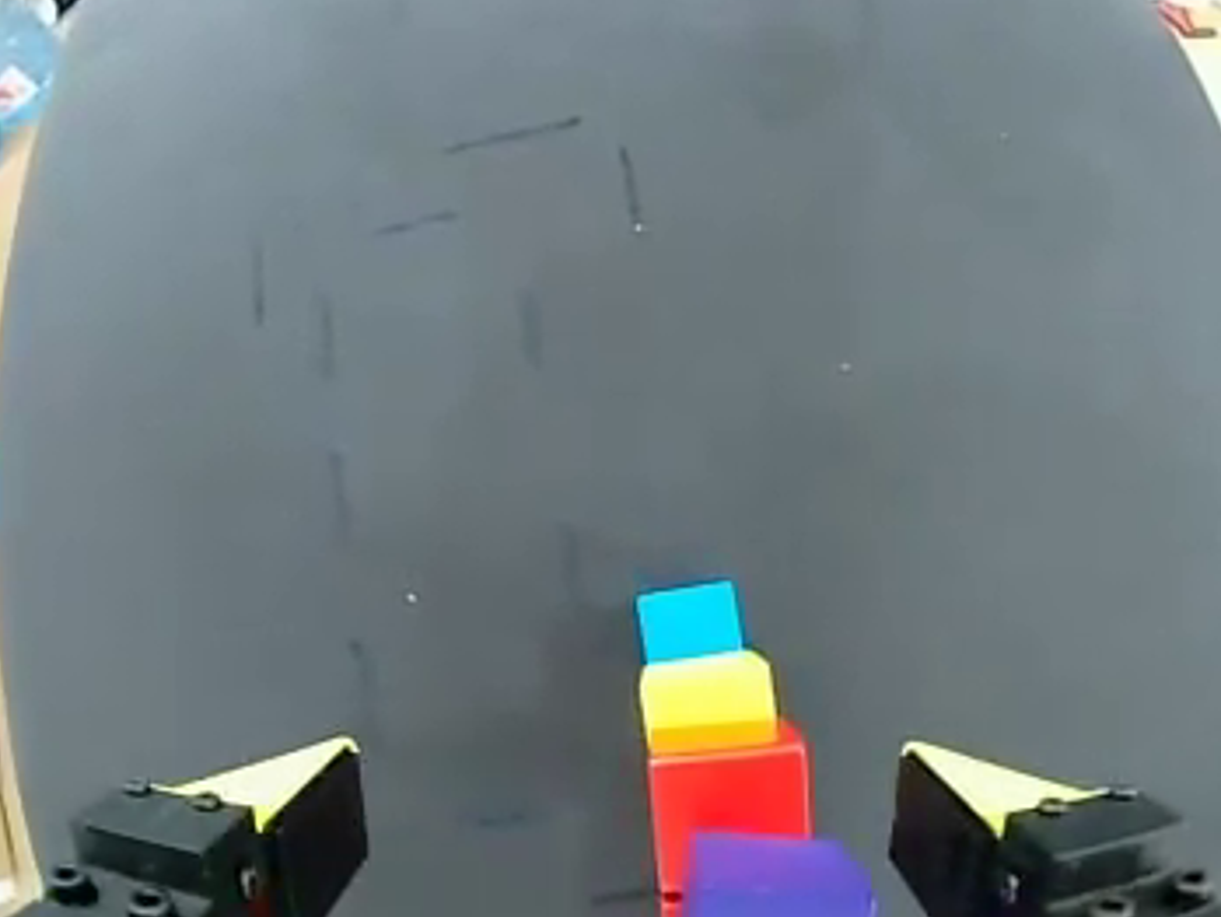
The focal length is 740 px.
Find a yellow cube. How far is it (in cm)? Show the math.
Pixel: (704, 705)
Edges: (641, 714), (776, 693)
Span in the image = √((776 - 641)² + (714 - 693)²) = 137 px
True span ≈ 3.1 cm
Distance = focal length × true span / span in the image = 740 × 3.1 / 137 = 16.7 cm
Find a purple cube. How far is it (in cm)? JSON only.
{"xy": [781, 908], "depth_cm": 10.1}
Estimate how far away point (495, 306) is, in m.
0.275
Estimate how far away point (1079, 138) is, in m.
0.277
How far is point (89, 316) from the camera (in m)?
0.286
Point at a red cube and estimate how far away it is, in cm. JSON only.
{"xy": [750, 792], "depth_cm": 13.3}
